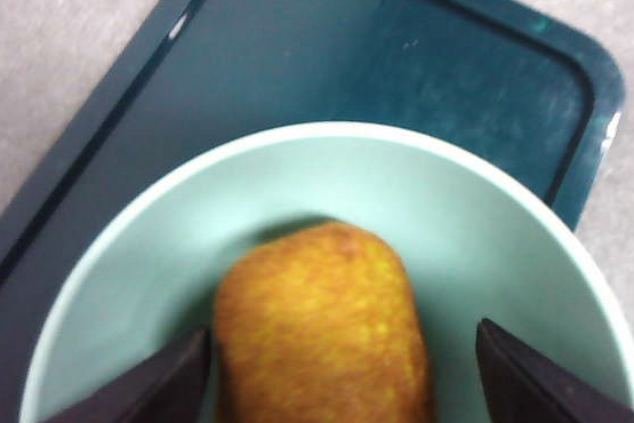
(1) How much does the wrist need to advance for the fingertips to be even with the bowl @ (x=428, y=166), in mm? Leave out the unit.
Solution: 17
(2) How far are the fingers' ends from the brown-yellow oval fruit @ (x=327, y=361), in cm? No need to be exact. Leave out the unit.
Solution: 1
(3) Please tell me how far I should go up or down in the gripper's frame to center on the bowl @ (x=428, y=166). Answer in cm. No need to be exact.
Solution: up: 4
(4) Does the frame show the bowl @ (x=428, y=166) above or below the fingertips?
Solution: above
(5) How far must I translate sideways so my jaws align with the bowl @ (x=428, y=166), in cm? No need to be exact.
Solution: right: 2
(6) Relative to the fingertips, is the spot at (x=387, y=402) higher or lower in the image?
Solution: lower
